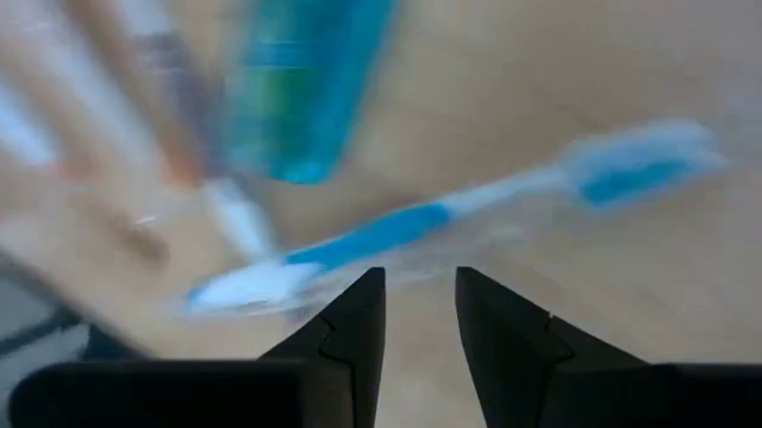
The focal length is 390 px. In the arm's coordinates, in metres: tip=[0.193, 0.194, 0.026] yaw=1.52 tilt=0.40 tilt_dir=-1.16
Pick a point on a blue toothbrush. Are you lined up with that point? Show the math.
Blue toothbrush: pixel (407, 226)
Spot straight below the gripper: (442, 231)
Error right in the image ~ -0.012 m
Error up in the image ~ -0.001 m
Image right, in the arm's axes = (cos(yaw), sin(yaw)) = (cos(1.52), sin(1.52)) = (0.051, 0.999)
Image up, in the arm's axes = (-sin(yaw), cos(yaw)) = (-0.999, 0.051)
Move = error right * image right + error up * image up = -0.012 * (0.051, 0.999) + (-0.001) * (-0.999, 0.051) = (0.000, -0.012) m
Goal = tip + move = (0.193, 0.194) + (0.000, -0.012) = (0.193, 0.182) m
Distance to move = sqrt(0.000**2 + (-0.012)**2) = 0.012 m
Lined up (within 0.02 m)? 0.012 < 0.02, so yes
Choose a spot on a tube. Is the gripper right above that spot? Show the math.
Tube: pixel (304, 96)
Spot straight below the gripper: (442, 231)
Error right in the image ~ -0.047 m
Error up in the image ~ 0.042 m
Image right, in the arm's axes = (cos(yaw), sin(yaw)) = (cos(1.52), sin(1.52)) = (0.051, 0.999)
Image up, in the arm's axes = (-sin(yaw), cos(yaw)) = (-0.999, 0.051)
Move = error right * image right + error up * image up = -0.047 * (0.051, 0.999) + 0.042 * (-0.999, 0.051) = (-0.044, -0.045) m
Goal = tip + move = (0.193, 0.194) + (-0.044, -0.045) = (0.149, 0.149) m
Distance to move = sqrt((-0.044)**2 + (-0.045)**2) = 0.063 m
Lined up (within 0.02 m)? 0.063 >= 0.02, so no
